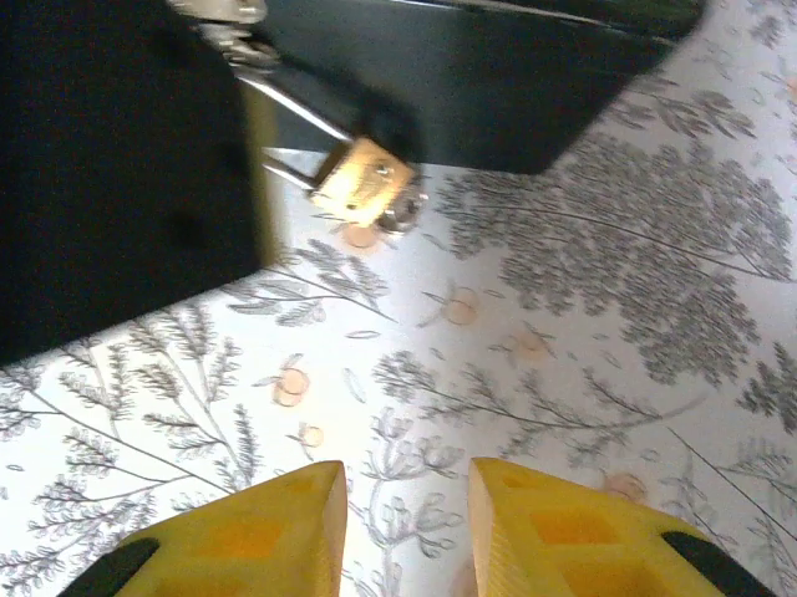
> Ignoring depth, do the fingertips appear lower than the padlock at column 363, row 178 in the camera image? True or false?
True.
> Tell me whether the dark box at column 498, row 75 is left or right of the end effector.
Right.
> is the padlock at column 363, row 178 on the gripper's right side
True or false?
False.
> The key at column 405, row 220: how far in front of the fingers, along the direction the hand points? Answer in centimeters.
11.6cm.
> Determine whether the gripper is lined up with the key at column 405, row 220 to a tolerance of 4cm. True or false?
True.
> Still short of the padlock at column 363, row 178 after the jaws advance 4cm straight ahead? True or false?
True.
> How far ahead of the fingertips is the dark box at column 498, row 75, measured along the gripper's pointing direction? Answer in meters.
0.084m.
